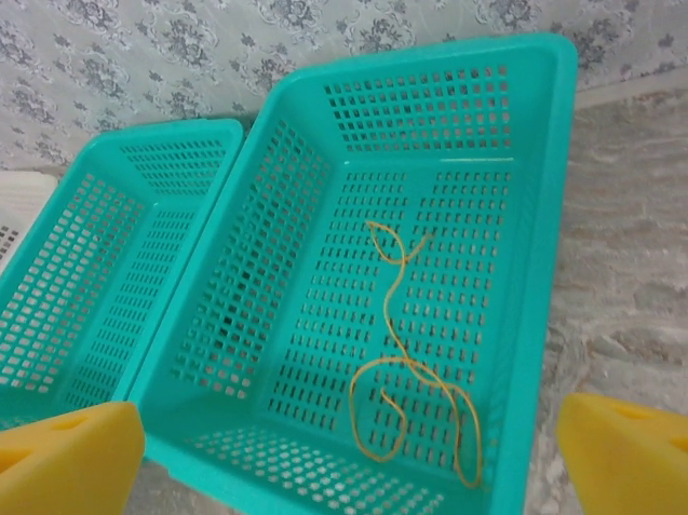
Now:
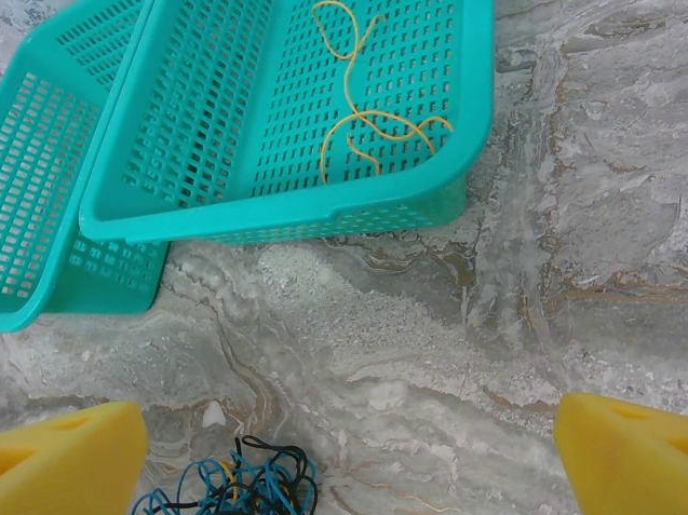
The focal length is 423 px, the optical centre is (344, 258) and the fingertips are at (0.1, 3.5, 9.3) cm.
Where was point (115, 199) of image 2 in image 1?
[161, 394]
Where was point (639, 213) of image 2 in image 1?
out of view
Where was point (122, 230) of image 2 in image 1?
[166, 459]
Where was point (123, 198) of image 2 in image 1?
[167, 391]
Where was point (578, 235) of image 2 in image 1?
out of view
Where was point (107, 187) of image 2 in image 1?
[157, 381]
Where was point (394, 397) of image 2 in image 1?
out of view
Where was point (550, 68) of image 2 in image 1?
[574, 360]
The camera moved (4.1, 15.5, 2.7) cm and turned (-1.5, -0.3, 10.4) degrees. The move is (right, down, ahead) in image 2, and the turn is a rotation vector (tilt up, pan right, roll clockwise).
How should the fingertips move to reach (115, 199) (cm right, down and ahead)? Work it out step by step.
Match in image 1: (161, 394)
Lens distortion: small
Without the rotation = (161, 394) rotated by (1.5, 0.3, -10.4) degrees = (191, 412)
Shift in y = 412 - 199 = 213 px
Pixels from centre = 412 - 258 = 154 px
Depth = (focal length * move down - pixels from centre * move ahead) / shift = (423 * 15.5 - 154 * 2.7) / 213 = (6556.5 - 415.8) / 213 = 6140.7 / 213 = 28.8 cm
Right of the camera: about -15.8 cm
Down from the camera: about -4.1 cm
Offset = (right, down, depth) - fingertips = (-15.8, -4.1, 28.8) - (0.1, 3.5, 9.3) = (-15.9, -7.6, 19.5) cm
Between the fingers? no
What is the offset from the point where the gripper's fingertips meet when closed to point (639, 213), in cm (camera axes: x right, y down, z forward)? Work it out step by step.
Match in image 1: out of view, so can't triangulate
Depth: about 21.3 cm
Right of the camera = (x - centre x) * depth / focal length = (639 - 344) * 21.3 / 423 = 14.9 cm
Down from the camera = (y - centre y) * depth / focal length = (213 - 258) * 21.3 / 423 = -2.3 cm
Offset = (right, down, depth) - fingertips = (14.9, -2.3, 21.3) - (0.1, 3.5, 9.3) = (14.8, -5.8, 12.0) cm
Between the fingers? no
